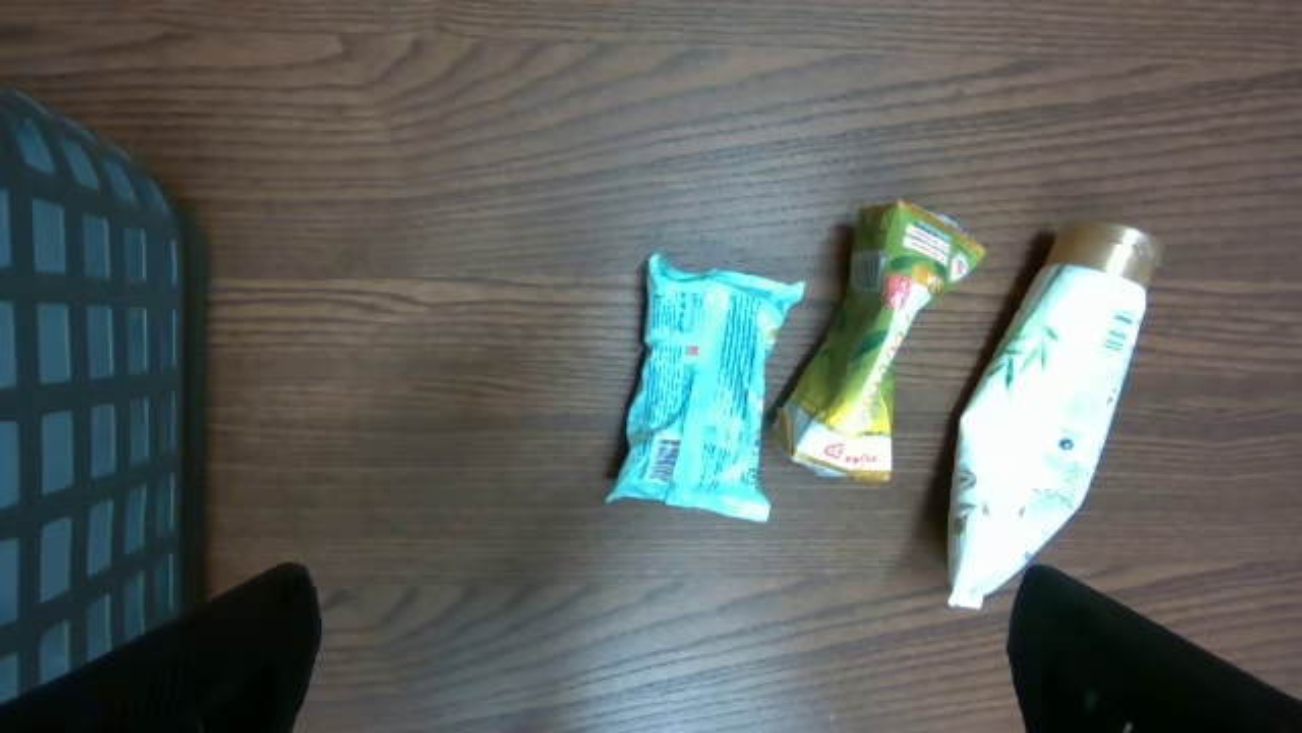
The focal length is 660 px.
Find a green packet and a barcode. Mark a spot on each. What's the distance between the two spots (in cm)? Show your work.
Green packet: pixel (916, 255), depth ≈ 29.5 cm
Barcode: pixel (666, 450), depth ≈ 33.0 cm
Offset across the image ≈ 14.4 cm
Depth offset = 33.0 − 29.5 = 3.5 cm
Straight-line distance = √(offset across the image² + depth offset²) = √(14.4² + 3.5²) = 14.8 cm
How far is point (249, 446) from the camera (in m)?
0.34
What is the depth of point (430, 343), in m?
0.34
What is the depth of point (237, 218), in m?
0.34
